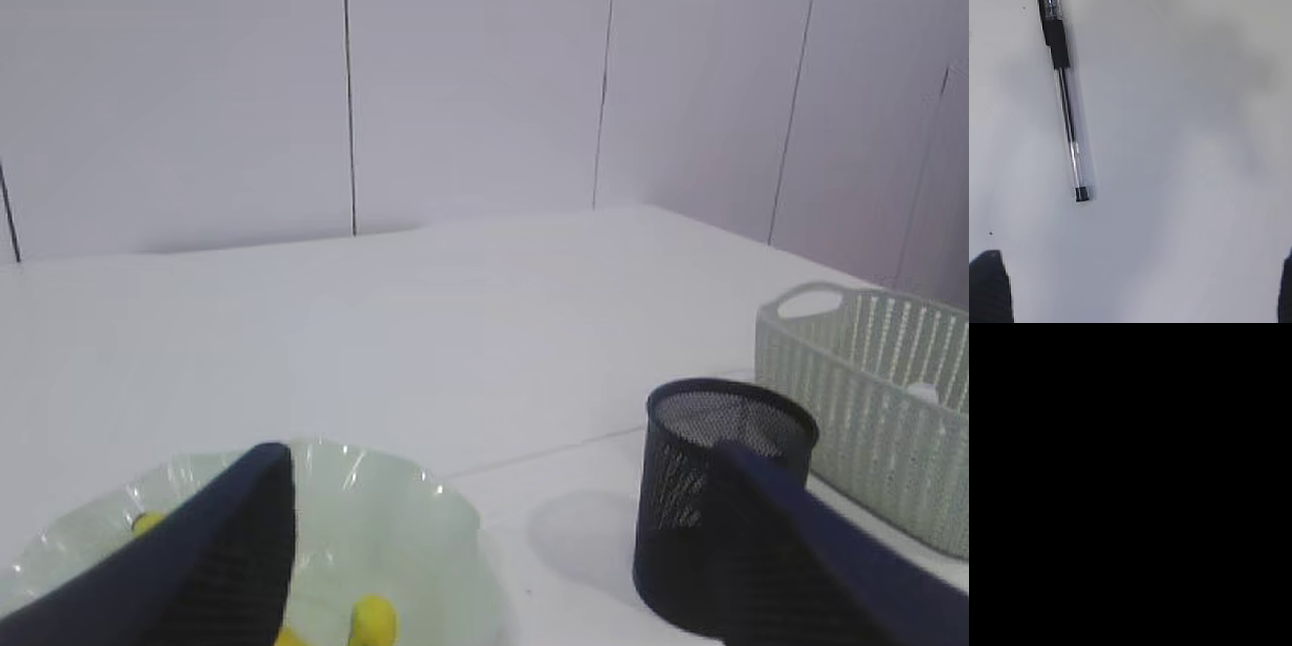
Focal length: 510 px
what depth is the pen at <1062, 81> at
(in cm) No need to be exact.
32

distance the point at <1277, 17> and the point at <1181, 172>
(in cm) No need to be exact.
12

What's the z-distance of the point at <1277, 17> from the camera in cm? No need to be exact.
33

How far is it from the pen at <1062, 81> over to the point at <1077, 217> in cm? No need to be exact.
8

